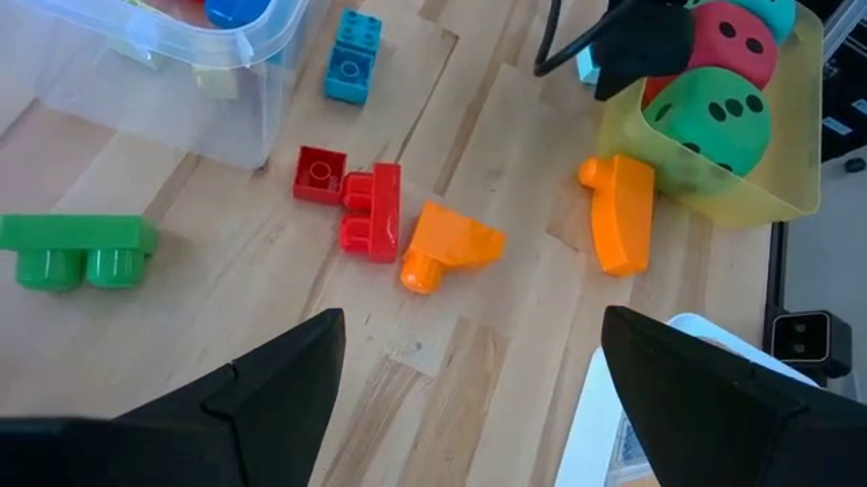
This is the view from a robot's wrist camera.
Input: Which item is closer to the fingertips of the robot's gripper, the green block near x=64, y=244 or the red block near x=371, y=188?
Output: red block
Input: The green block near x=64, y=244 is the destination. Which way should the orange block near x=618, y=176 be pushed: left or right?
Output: left
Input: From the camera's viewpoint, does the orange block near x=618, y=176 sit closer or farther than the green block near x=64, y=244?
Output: farther
